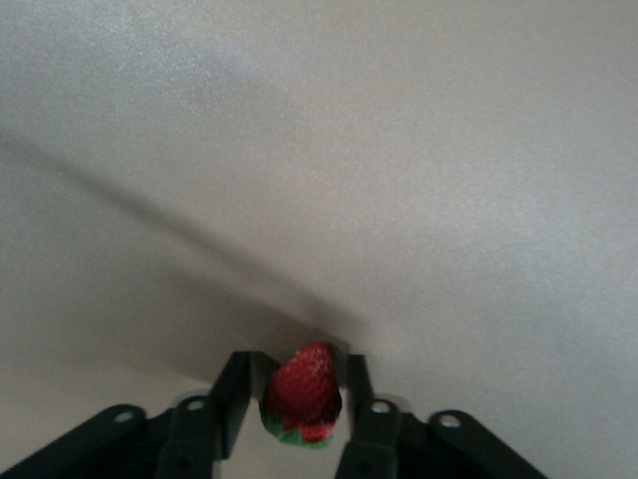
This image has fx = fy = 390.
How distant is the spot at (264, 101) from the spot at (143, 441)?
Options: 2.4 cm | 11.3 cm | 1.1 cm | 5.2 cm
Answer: 11.3 cm
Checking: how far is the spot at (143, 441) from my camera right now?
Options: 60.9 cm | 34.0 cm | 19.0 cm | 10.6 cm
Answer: 10.6 cm
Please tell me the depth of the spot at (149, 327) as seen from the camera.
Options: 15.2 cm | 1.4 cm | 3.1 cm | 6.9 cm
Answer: 15.2 cm
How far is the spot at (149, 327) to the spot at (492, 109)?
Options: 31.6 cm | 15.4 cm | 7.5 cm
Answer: 15.4 cm
